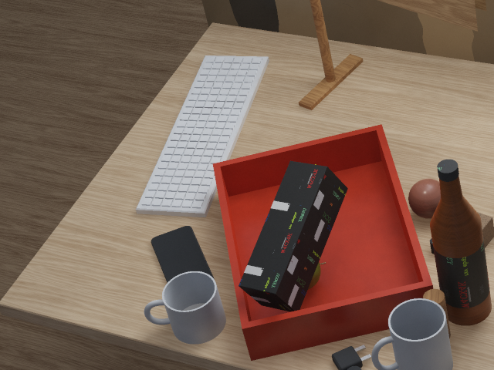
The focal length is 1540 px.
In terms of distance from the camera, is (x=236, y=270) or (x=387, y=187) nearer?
(x=236, y=270)

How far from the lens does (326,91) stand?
285.6 cm

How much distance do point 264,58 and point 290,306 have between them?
72.4cm

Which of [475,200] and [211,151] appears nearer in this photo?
[475,200]

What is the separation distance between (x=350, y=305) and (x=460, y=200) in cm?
25.3

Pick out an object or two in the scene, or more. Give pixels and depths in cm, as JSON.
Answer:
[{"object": "charger", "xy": [350, 358], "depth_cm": 235.7}, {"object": "mug", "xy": [417, 327], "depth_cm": 234.0}]

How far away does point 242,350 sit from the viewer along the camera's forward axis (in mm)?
2434

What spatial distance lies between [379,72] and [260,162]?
361 millimetres

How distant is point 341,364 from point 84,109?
2.086m

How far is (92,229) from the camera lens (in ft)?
8.903

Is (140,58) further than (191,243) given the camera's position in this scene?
Yes

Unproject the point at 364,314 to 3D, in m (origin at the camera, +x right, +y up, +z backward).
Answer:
(0.182, -0.200, -2.379)

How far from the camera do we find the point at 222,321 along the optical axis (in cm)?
246.9

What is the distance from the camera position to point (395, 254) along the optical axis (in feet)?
8.271

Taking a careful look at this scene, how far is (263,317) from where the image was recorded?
8.117ft

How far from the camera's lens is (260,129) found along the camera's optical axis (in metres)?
2.829

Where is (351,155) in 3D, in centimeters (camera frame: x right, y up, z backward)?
(18.2, 5.2, -267.8)

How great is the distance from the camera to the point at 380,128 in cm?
265.0
